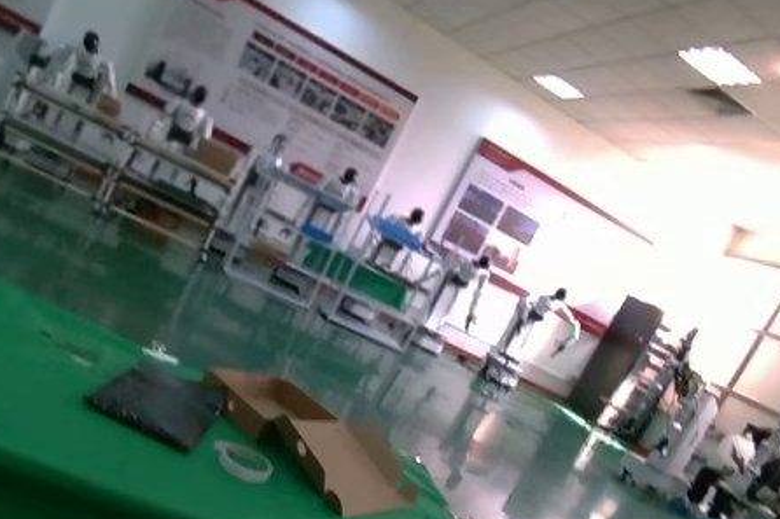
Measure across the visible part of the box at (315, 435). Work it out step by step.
True size ≈ 40.8 cm
Edge pixels: (243, 373), (399, 508)
Size in the image = √((399 - 243)² + (508 - 373)²) = 206 px
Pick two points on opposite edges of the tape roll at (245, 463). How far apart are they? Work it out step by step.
True size ≈ 10.0 cm
Edge pixels: (214, 448), (270, 476)
Size in the image = √((270 - 214)² + (476 - 448)²) = 63 px
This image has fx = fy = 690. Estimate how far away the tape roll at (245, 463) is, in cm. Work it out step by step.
Depth = focal length × true size / size in the image = 690 × 10.0 / 63 = 109.5 cm
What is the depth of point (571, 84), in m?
7.491
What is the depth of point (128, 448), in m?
0.953
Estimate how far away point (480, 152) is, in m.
7.888
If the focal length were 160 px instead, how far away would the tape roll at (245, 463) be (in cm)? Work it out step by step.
Depth = focal length × true size / size in the image = 160 × 10.0 / 63 = 25.4 cm
